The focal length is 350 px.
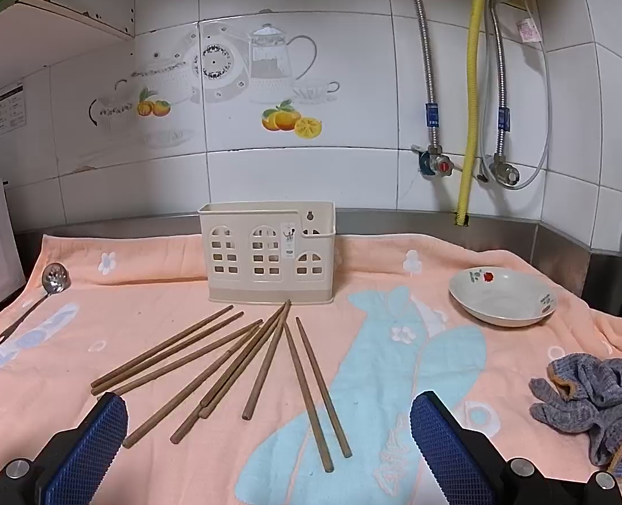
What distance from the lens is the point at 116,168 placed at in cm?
57.7

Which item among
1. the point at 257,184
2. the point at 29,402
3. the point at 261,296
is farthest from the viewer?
the point at 257,184

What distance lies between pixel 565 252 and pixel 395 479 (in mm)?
528

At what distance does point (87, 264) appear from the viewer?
58.6 centimetres

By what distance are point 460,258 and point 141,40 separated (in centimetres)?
69.0

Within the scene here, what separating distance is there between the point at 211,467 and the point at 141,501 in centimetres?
6.6

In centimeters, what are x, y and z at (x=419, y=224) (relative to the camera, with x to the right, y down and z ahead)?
(19.2, -5.2, 60.0)

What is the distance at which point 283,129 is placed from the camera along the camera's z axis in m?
0.569

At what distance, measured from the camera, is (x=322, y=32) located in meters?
0.512

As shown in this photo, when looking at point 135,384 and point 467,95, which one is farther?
point 467,95

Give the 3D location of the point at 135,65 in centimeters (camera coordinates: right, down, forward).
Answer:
(-30.0, -35.4, 51.4)

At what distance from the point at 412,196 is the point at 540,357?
0.349 meters

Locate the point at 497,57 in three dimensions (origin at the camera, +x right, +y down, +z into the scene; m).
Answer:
(0.339, -0.353, 0.487)

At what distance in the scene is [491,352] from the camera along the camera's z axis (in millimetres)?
391

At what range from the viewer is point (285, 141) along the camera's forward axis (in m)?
0.576

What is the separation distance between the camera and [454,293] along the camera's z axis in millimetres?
506

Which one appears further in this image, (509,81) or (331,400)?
(509,81)

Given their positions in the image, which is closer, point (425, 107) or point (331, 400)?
point (331, 400)

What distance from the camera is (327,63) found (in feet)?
1.744

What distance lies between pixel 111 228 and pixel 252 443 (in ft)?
1.669

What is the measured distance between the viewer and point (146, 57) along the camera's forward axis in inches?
20.12

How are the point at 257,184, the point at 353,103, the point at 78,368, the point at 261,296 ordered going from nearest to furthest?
the point at 78,368 < the point at 261,296 < the point at 353,103 < the point at 257,184

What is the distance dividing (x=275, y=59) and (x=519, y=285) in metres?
0.555
